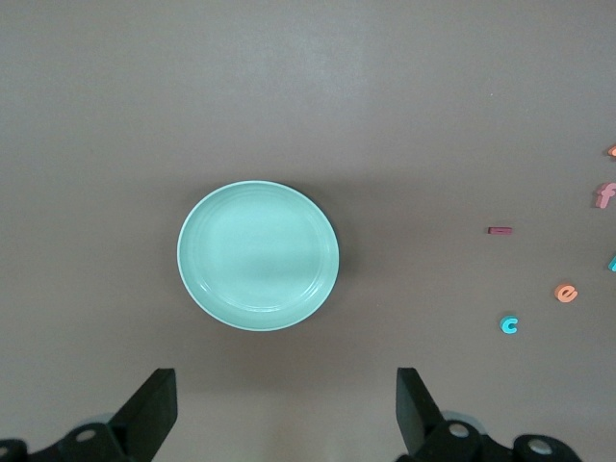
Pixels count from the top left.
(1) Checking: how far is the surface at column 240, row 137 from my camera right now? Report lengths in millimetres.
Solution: Somewhere near 438 millimetres.
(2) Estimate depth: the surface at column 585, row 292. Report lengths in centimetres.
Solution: 51.3 centimetres, roughly.
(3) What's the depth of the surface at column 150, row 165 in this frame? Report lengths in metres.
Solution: That's 0.445 metres.
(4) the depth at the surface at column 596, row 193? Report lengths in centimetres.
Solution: I'd estimate 47.0 centimetres.
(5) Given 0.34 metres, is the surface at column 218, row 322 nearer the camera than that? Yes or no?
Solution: No
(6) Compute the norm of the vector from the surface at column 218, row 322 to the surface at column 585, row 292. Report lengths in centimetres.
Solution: Just about 51.1 centimetres.
